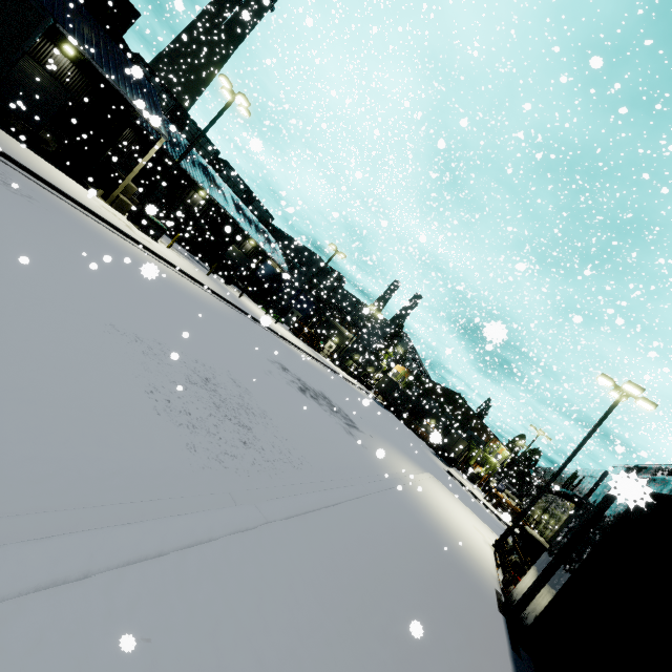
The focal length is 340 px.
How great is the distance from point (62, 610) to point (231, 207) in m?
38.5

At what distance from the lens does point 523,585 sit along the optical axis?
350 inches

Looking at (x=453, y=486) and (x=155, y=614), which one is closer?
(x=155, y=614)

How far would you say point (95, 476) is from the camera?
11.5 feet

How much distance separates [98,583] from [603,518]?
1054 centimetres

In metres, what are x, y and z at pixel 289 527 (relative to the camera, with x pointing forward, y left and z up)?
(4.74, 0.66, -2.70)

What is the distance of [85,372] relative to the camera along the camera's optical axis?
192 inches

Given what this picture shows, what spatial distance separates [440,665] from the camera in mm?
4613

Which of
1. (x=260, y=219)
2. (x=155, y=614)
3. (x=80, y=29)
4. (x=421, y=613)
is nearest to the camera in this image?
(x=155, y=614)

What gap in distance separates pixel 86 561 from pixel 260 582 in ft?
5.81

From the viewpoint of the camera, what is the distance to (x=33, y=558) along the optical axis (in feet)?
7.26

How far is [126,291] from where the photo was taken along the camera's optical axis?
371 inches

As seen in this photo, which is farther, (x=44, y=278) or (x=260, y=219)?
(x=260, y=219)

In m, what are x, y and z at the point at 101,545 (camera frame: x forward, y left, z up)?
(2.60, 1.82, -1.62)

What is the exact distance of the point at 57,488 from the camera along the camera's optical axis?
3072mm

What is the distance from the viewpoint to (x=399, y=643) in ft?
14.3

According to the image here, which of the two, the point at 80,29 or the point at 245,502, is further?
the point at 80,29

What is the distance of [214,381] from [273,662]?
6306 millimetres

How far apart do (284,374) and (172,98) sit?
33.3 m

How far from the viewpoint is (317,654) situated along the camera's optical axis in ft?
10.7

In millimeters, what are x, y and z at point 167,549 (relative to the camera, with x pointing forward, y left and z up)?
(3004, 1507, -1910)

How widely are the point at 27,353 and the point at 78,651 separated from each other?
3.77 m

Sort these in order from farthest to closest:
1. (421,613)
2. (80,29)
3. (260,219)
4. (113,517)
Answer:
(260,219), (80,29), (421,613), (113,517)
